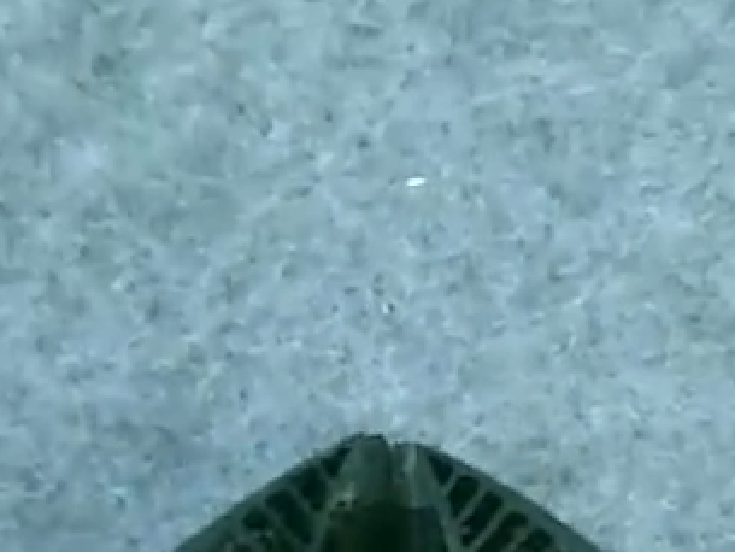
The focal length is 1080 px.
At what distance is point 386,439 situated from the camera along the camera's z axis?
0.421ft

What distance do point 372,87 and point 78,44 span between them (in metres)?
0.033

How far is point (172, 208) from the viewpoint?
12.7 cm

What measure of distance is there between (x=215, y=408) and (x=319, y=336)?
14 mm

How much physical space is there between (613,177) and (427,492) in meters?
0.045

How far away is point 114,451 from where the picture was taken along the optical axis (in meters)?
0.128

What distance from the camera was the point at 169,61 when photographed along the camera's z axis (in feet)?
0.414

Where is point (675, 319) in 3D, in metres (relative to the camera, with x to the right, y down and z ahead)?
(0.037, 0.005, 0.129)

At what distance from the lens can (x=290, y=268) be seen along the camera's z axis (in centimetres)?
12.8

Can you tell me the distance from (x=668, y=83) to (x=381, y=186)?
1.45 inches

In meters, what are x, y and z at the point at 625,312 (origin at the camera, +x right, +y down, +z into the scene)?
(0.031, 0.004, 0.129)

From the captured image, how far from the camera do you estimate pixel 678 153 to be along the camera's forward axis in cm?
12.8

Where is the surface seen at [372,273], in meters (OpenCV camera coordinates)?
(0.001, 0.000, 0.128)

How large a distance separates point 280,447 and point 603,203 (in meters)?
0.048

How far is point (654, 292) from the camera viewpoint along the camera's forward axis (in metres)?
0.129

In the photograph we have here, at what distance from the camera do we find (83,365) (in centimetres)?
12.8

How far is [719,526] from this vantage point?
13.0 cm

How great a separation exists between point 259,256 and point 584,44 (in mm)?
46
